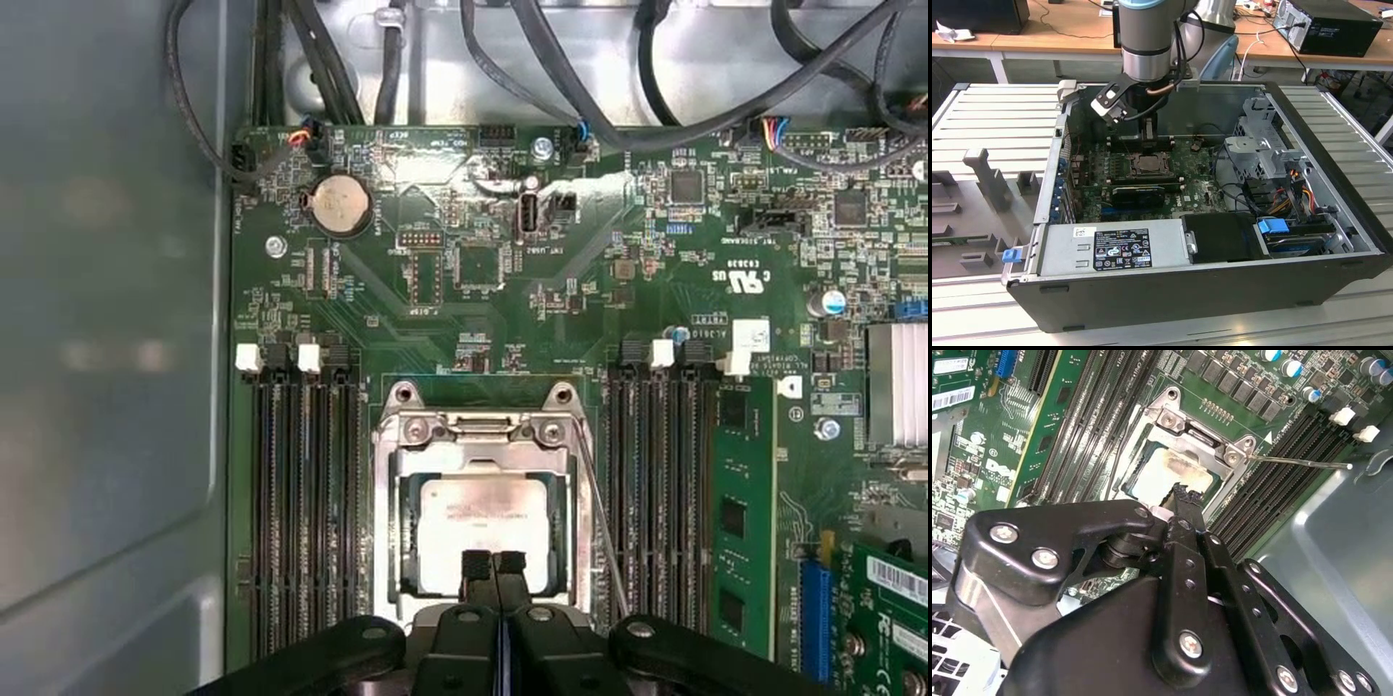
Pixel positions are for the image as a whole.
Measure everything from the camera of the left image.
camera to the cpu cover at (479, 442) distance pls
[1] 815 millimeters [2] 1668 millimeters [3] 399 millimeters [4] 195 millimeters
4

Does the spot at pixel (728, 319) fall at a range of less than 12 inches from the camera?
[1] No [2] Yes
2

